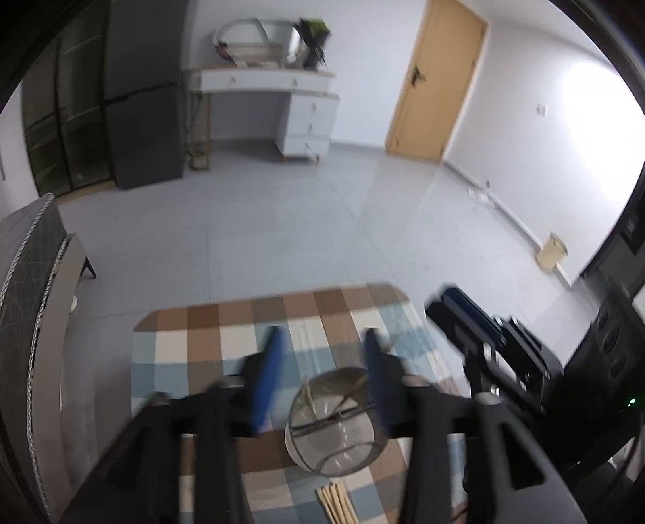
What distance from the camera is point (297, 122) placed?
4.639 feet

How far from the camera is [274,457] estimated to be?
285mm

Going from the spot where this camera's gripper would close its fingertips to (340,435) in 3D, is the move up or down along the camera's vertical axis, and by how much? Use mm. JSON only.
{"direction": "down", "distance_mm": 148}

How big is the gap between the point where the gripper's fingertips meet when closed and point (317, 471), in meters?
0.181

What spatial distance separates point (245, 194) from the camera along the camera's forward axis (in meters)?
1.328

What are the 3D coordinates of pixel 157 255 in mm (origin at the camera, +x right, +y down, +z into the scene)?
(-715, -86, 916)

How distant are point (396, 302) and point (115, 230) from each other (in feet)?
4.410

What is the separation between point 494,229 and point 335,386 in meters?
2.191

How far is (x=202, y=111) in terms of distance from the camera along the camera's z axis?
1.406m

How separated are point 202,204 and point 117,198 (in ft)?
2.121

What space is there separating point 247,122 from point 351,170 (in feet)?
3.103

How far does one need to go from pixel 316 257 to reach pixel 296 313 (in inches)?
25.23

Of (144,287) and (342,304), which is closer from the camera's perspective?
(342,304)

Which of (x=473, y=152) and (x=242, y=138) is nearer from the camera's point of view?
(x=242, y=138)

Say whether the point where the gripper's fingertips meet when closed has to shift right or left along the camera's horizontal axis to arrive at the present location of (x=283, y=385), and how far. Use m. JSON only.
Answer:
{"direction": "left", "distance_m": 0.061}

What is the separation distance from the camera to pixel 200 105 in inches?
53.32

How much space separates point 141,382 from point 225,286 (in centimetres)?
60.6

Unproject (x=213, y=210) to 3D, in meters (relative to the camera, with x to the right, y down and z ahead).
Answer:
(-0.563, -0.339, 1.186)

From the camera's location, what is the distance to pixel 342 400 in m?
0.234

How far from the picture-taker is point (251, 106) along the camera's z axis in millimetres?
1590

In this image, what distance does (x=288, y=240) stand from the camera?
112.6 centimetres

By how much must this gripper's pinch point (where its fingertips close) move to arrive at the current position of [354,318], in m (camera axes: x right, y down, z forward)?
(0.065, 0.050, 0.350)

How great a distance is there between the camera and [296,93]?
1.248 meters

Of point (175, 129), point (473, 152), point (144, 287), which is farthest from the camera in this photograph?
point (473, 152)

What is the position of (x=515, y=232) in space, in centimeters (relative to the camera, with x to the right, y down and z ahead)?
(192.1, -42.2, 188.7)

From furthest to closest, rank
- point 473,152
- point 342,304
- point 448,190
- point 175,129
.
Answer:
point 473,152, point 448,190, point 175,129, point 342,304

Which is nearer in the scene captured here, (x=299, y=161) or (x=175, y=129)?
(x=175, y=129)
